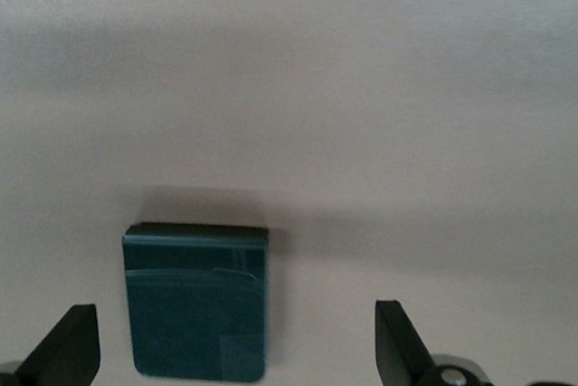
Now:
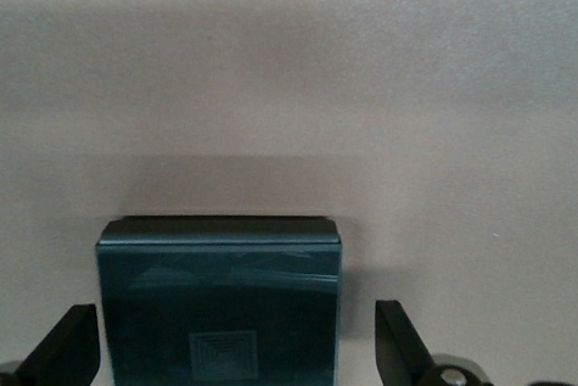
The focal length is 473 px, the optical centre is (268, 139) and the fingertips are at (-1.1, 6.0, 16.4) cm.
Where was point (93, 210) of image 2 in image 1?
[118, 215]
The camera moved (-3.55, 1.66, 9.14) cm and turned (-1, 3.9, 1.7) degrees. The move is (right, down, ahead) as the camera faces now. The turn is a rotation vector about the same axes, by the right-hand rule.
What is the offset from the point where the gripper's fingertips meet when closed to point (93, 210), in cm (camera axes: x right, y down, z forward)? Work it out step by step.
In image 1: (118, 215)
Lens distortion: small
Without the rotation = (118, 215) rotated by (1, -3.9, -1.7) degrees = (84, 213)
Disparity in x = 84 - 93 = -9 px, too small to triangulate
Estimated depth ~ 14.8 cm
Right of the camera = (x - centre x) * depth / focal length = (93 - 268) * 14.8 / 473 = -5.5 cm
Down from the camera = (y - centre y) * depth / focal length = (210 - 139) * 14.8 / 473 = 2.2 cm
From the fingertips = (right, down, depth) - fingertips = (-5.5, 2.2, 14.8) - (-1.1, 6.0, 16.4) = (-4.4, -3.8, -1.6) cm
Would closing now pinch that exact spot? no
